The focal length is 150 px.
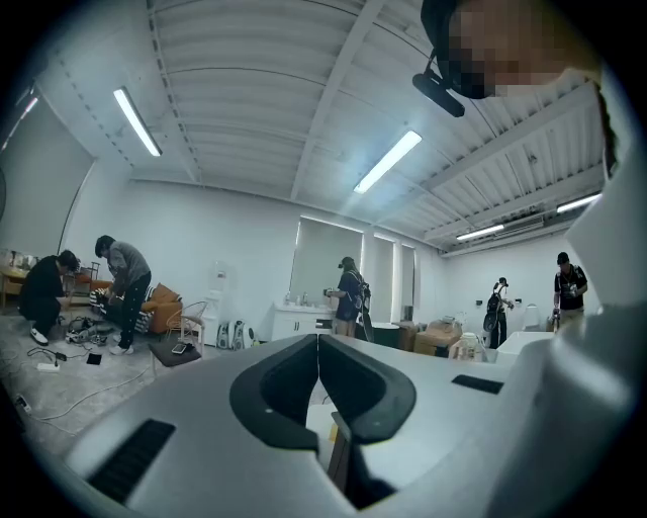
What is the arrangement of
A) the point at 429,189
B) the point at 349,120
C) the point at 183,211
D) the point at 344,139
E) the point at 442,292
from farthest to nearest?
the point at 442,292 > the point at 183,211 > the point at 429,189 > the point at 344,139 > the point at 349,120

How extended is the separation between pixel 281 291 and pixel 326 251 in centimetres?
122.4

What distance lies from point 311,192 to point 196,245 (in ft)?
7.657

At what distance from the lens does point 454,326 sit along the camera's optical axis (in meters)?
2.145

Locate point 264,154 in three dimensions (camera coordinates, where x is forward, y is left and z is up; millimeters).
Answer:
(1913, 847, 1523)

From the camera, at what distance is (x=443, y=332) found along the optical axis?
7.280ft

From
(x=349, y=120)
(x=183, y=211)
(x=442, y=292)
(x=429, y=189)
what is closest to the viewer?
(x=349, y=120)

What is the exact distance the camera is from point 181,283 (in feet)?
6.719

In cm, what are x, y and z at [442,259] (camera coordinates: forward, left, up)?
(446.3, -415.2, -6.7)

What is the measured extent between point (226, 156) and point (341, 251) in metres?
2.787

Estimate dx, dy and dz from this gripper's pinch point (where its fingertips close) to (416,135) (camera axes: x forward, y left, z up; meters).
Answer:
(0.964, -0.883, 1.217)

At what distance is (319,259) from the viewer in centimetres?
310.6

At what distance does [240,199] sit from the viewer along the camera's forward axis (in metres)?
2.648

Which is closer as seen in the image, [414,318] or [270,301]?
[270,301]

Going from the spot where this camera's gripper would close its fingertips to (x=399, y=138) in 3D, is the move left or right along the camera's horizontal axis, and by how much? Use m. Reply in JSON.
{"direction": "right", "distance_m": 0.766}

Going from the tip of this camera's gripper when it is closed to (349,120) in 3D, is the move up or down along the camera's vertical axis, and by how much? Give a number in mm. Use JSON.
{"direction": "up", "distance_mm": 1570}

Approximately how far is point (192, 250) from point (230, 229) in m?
0.792

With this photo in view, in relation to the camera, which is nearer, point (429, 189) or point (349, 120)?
point (349, 120)

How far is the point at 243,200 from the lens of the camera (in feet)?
8.749

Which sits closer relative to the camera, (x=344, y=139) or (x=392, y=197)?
(x=344, y=139)

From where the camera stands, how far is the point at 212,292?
202.9cm

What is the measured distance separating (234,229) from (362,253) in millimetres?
2758

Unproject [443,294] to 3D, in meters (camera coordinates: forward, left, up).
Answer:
(4.206, -4.029, -1.243)

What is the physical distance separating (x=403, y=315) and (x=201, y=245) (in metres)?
4.951

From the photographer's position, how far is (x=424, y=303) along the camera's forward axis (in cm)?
378.7

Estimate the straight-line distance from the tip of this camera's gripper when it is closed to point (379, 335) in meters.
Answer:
2.887

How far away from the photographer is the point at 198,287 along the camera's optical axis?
2153mm
